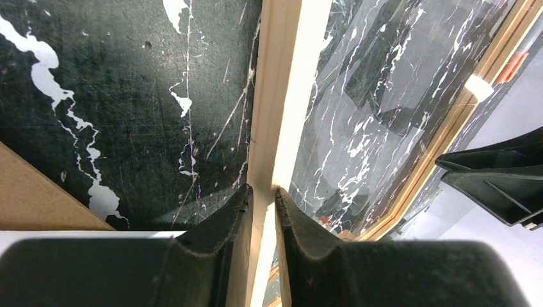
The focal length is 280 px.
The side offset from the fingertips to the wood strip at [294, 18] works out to 1.2 centimeters right.
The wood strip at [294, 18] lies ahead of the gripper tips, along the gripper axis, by 1.7 centimeters.
